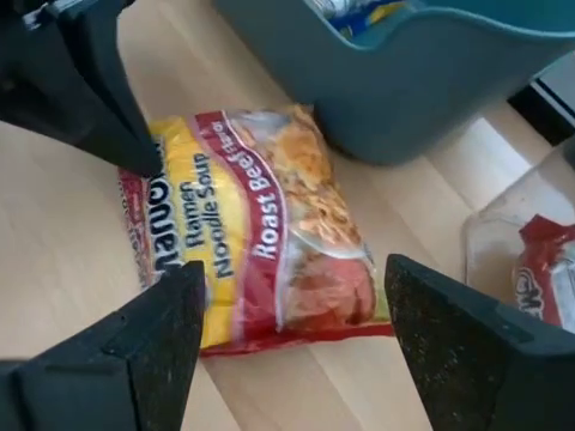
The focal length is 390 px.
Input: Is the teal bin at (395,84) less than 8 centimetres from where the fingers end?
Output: No.
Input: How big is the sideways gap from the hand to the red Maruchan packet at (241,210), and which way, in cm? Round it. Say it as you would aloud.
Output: Left by two centimetres.
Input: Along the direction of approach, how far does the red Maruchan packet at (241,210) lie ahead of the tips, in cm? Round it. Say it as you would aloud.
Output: Seven centimetres.
